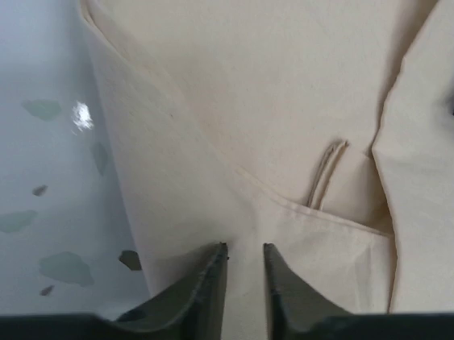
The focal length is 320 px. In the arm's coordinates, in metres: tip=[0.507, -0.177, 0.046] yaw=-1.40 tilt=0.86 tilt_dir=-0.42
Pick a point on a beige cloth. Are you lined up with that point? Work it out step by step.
Beige cloth: at (246, 108)
Going straight down, the gripper lands at: (225, 236)
Error right in the image ≈ 0.016 m
Error up in the image ≈ 0.067 m
Image right, in the arm's axes = (cos(yaw), sin(yaw)) = (cos(-1.40), sin(-1.40)) = (0.170, -0.985)
Image up, in the arm's axes = (-sin(yaw), cos(yaw)) = (0.985, 0.170)
Move = error right · image right + error up · image up = 0.016 · (0.170, -0.985) + 0.067 · (0.985, 0.170) = (0.069, -0.004) m
Goal = tip + move = (0.507, -0.177) + (0.069, -0.004) = (0.576, -0.181) m
Distance to move = √(0.069² + (-0.004)²) = 0.069 m
Lined up (within 0.02 m)? 0.069 ≥ 0.02, so no
